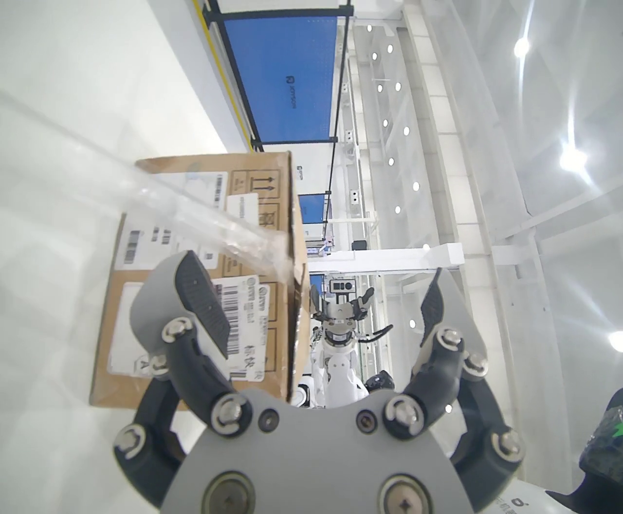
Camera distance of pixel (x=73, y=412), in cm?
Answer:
16.0 centimetres
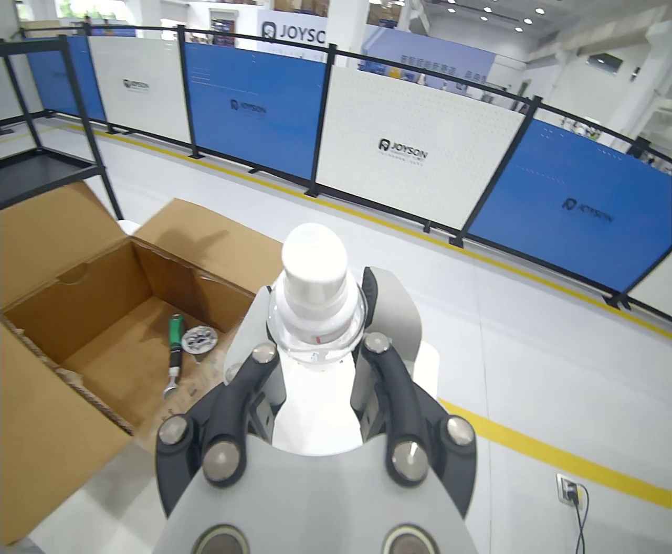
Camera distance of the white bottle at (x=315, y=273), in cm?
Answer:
6.7 centimetres
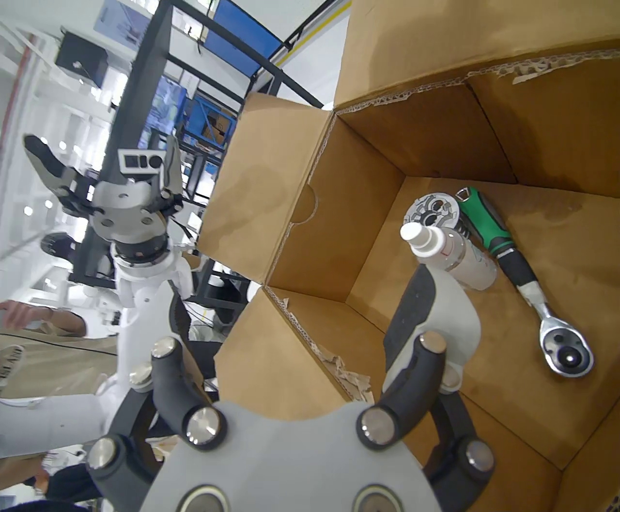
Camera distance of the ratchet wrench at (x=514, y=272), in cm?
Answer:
20.3 centimetres
